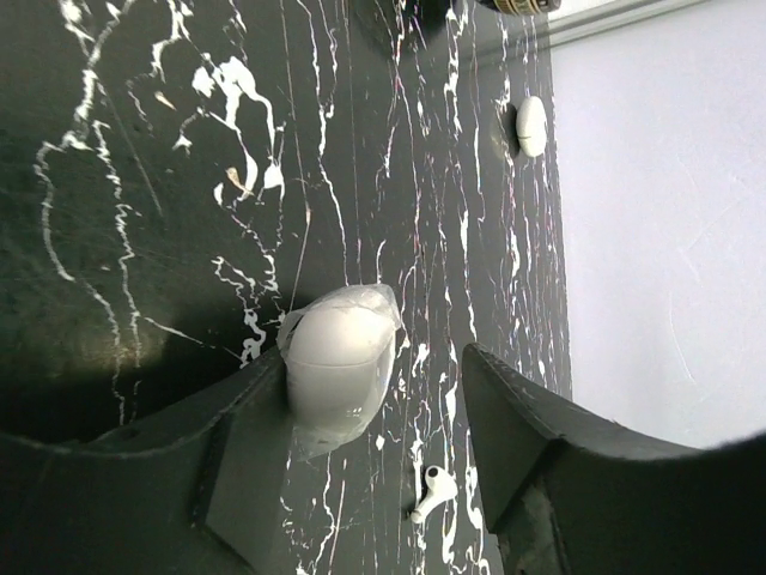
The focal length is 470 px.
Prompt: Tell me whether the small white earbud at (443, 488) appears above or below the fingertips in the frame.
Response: Below.

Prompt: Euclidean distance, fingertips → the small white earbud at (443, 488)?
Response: About 4.7 inches.

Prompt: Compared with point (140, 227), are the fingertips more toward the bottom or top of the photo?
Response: Bottom.

